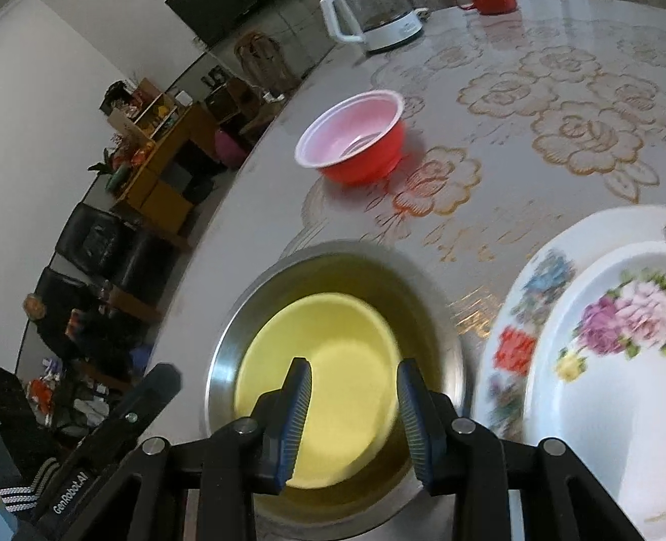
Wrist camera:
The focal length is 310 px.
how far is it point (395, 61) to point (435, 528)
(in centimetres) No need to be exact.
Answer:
Looks like 58cm.
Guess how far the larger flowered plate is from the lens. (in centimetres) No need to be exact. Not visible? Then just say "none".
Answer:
It's 12cm away.
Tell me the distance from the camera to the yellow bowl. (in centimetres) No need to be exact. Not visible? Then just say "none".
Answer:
I'd say 20cm.
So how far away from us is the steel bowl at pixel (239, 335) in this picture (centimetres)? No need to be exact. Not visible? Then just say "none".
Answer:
Maybe 21cm.
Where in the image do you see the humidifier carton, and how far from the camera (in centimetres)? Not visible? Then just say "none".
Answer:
none
